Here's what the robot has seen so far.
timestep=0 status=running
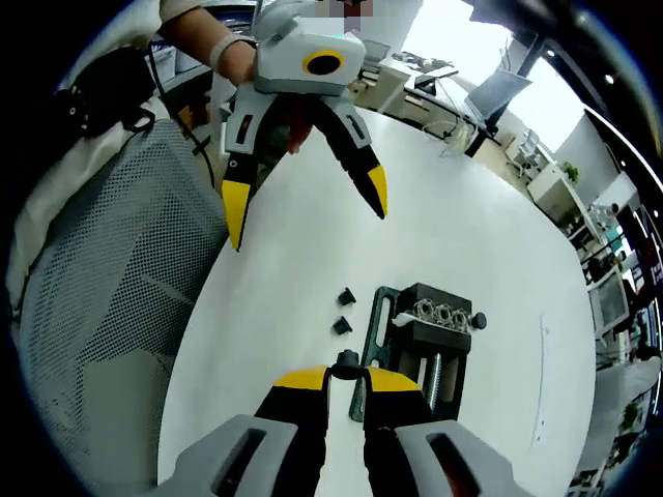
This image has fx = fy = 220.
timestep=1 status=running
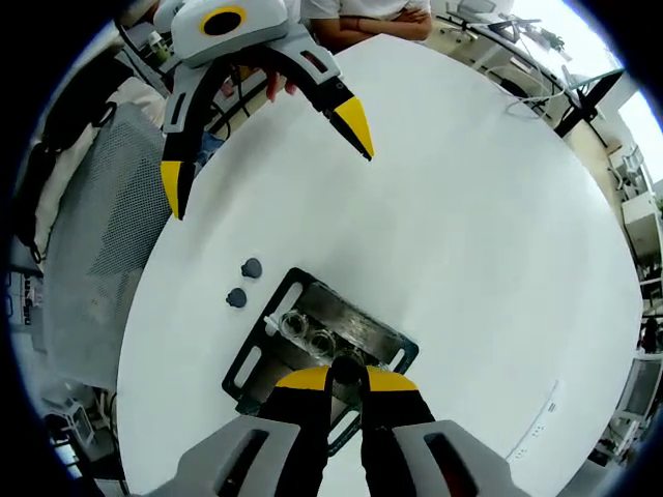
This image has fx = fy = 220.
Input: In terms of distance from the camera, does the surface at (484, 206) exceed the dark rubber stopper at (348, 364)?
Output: yep
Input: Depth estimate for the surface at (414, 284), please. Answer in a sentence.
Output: Along the camera's viewing axis, the surface at (414, 284) is 19.2 cm out.
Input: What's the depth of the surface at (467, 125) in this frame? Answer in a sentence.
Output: In this image, the depth of the surface at (467, 125) is roughly 22.4 cm.
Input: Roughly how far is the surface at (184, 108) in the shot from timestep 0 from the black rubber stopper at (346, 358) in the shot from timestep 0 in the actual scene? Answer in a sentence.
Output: As the crow flies, the surface at (184, 108) in the shot from timestep 0 to the black rubber stopper at (346, 358) in the shot from timestep 0 is 168.0 cm.
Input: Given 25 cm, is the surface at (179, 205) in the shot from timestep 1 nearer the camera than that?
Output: yep
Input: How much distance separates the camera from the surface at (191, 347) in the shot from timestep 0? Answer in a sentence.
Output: The photo places the surface at (191, 347) in the shot from timestep 0 at a depth of 17.0 cm.
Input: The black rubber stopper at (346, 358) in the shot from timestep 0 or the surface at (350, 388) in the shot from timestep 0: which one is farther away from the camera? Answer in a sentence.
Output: Of the black rubber stopper at (346, 358) in the shot from timestep 0 and the surface at (350, 388) in the shot from timestep 0, the one with the larger depth is the surface at (350, 388) in the shot from timestep 0.
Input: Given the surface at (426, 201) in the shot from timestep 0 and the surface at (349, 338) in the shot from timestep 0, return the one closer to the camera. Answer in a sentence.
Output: Depth-wise, of the surface at (426, 201) in the shot from timestep 0 and the surface at (349, 338) in the shot from timestep 0, the nearer is the surface at (349, 338) in the shot from timestep 0.
